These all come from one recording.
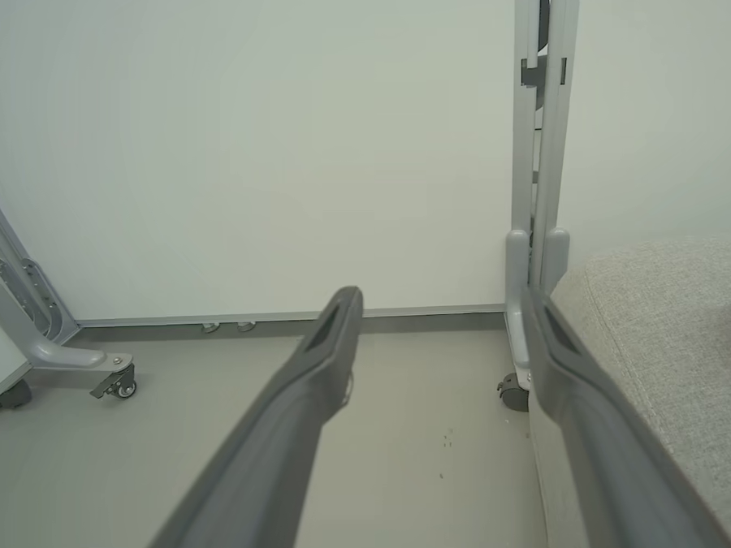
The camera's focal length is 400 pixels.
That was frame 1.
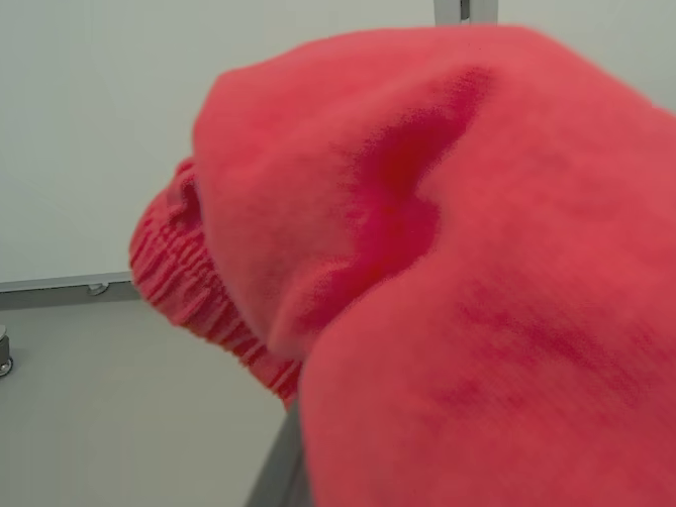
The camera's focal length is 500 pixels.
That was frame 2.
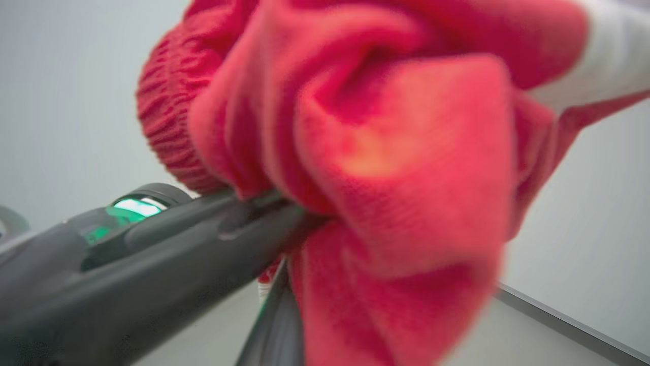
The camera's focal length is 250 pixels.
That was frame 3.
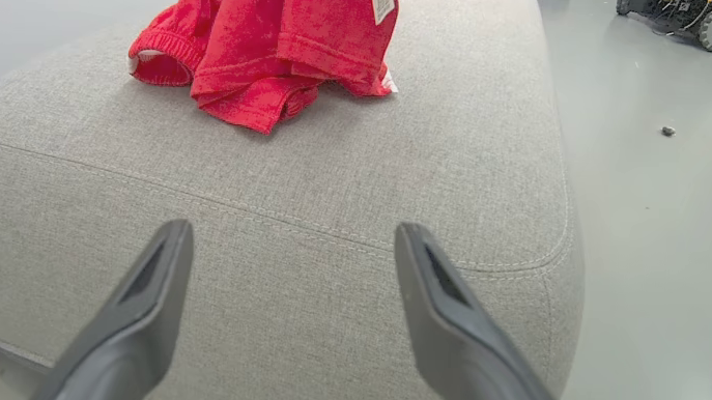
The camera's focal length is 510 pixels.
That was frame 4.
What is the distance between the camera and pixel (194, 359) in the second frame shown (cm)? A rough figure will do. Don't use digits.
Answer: eighty-three centimetres
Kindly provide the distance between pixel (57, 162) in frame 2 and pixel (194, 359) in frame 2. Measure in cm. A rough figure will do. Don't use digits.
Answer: thirty-seven centimetres
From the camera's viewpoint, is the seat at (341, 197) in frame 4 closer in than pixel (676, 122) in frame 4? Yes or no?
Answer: yes
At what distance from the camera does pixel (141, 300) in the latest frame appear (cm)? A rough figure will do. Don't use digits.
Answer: eight centimetres
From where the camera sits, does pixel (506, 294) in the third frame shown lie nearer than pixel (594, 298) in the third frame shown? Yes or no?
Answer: no
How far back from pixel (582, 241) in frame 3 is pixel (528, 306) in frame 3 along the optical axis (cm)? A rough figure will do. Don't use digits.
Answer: twelve centimetres
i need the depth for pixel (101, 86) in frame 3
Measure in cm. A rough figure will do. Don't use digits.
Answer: forty-nine centimetres
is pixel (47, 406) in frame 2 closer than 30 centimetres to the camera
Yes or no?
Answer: no
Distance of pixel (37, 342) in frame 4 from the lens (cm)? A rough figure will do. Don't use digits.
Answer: forty-two centimetres
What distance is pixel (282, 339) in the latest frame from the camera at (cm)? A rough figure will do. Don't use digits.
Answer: thirty-four centimetres
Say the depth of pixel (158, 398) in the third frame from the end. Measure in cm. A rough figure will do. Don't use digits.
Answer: seventy-eight centimetres
